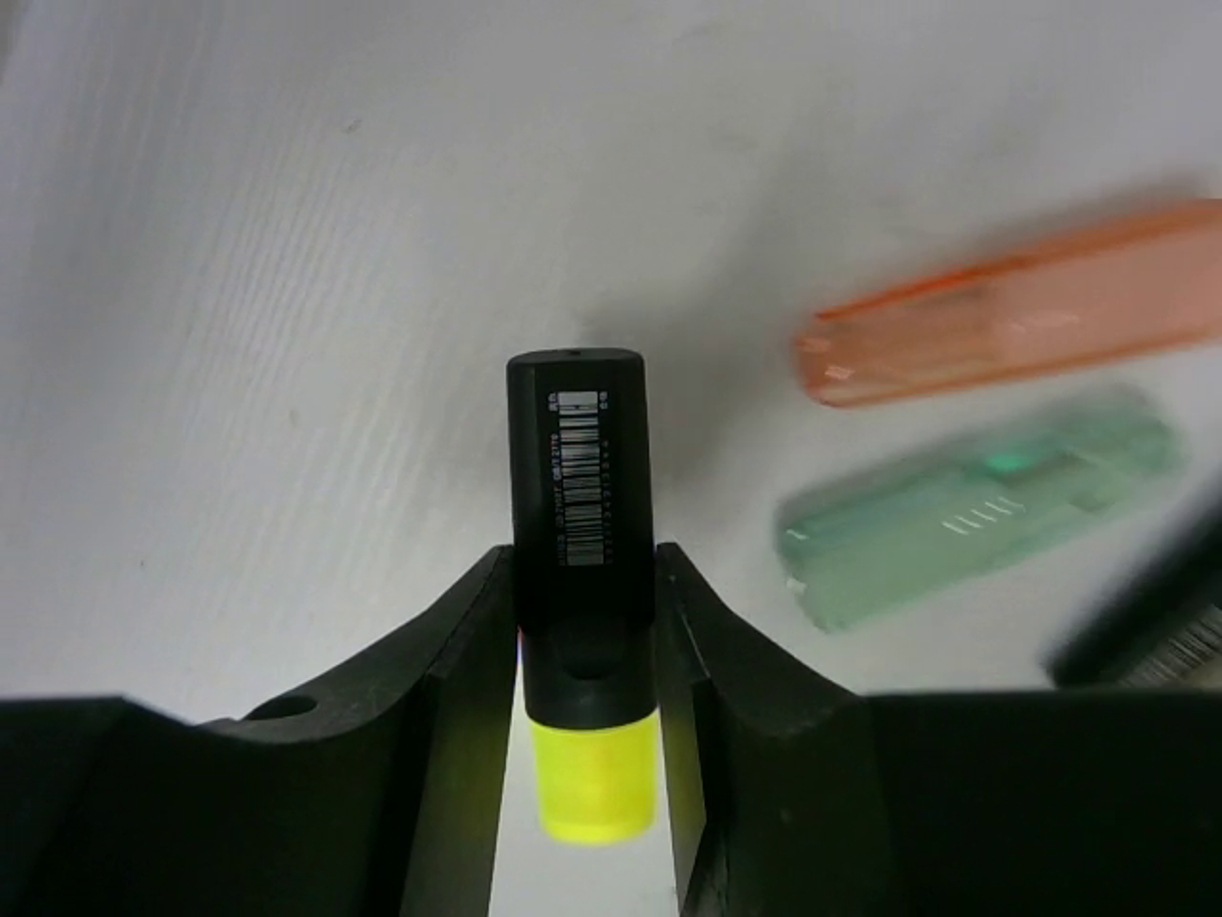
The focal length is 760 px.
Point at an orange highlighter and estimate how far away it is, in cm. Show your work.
Pixel: (1127, 287)
Endpoints: (1002, 258), (1034, 376)
Apparent size = √((1034 - 1002)² + (376 - 258)²) = 122 px
Physical size ≈ 2.4 cm
Distance from the camera = focal length × physical size / apparent size = 760 × 2.4 / 122 = 15.0 cm
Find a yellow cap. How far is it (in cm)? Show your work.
Pixel: (596, 784)
Endpoints: (537, 785), (653, 776)
Apparent size = √((653 - 537)² + (785 - 776)²) = 116 px
Physical size ≈ 2.1 cm
Distance from the camera = focal length × physical size / apparent size = 760 × 2.1 / 116 = 13.8 cm
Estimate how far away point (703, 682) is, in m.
0.08
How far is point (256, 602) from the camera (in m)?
0.18
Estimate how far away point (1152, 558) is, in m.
0.17
